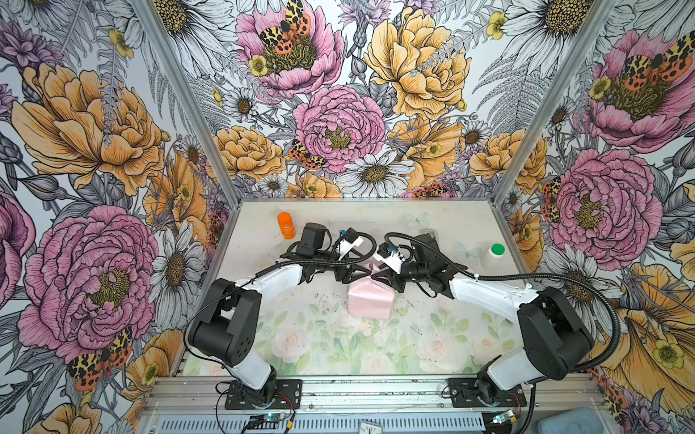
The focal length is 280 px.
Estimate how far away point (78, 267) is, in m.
0.561
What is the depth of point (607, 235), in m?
0.738
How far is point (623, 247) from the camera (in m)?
0.696
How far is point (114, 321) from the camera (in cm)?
64.5
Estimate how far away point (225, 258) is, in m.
1.046
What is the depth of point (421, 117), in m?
1.000
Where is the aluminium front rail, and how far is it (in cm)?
(379, 394), 76.5 cm
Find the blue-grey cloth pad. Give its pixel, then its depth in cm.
(584, 419), 68.7 cm
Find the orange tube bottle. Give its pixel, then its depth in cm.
(286, 223), 105.1 cm
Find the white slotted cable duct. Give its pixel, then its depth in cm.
(396, 422), 71.3 cm
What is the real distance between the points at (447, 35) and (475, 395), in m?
1.024
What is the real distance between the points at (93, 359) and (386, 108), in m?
1.043
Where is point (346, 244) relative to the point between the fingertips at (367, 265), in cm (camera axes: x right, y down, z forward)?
-6.1, -6.9, -8.1
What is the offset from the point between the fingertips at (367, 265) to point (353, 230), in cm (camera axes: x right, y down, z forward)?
-4.2, -10.8, -7.3
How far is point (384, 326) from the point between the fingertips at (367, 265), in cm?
21.3
